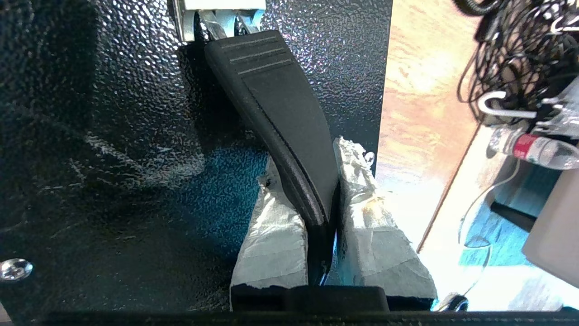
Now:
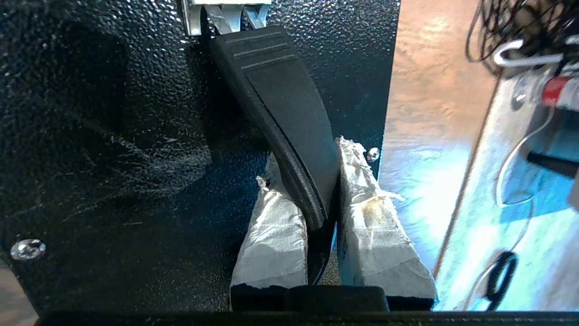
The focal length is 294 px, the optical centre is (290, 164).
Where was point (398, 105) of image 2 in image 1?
[391, 122]
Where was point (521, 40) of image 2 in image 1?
[504, 93]
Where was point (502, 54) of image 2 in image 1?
[486, 102]
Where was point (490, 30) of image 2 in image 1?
[480, 78]
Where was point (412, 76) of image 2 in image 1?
[409, 99]
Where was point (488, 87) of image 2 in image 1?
[470, 129]
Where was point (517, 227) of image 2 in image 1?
[472, 273]
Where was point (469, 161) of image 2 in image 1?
[442, 196]
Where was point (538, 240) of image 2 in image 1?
[488, 290]
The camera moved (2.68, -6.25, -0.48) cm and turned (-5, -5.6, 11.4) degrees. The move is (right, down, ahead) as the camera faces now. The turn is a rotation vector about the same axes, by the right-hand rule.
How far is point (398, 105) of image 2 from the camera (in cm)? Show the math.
Same point in image 1: (391, 122)
Lens distortion: small
Corrected for the turn = (391, 122) rotated by (5, 5.6, -11.4) degrees = (413, 70)
Disparity in y = 70 - 105 = -35 px
Pixels from centre = 70 - 164 = -94 px
Depth = (focal length × move down - pixels from centre × move ahead) / disparity = (294 × (-6.25) - (-94) × (-0.48)) / (-35) = (-1837.5 - 45.12) / (-35) = -1882.62 / (-35) = 53.8 cm
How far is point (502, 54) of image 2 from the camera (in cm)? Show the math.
Same point in image 1: (486, 102)
Lens distortion: small
Corrected for the turn = (486, 102) rotated by (5, 5.6, -11.4) degrees = (516, 24)
Disparity in y = 24 - 54 = -30 px
Pixels from centre = 24 - 164 = -140 px
Depth = (focal length × move down - pixels from centre × move ahead) / disparity = (294 × (-6.25) - (-140) × (-0.48)) / (-30) = (-1837.5 - 67.2) / (-30) = -1904.7 / (-30) = 63.5 cm
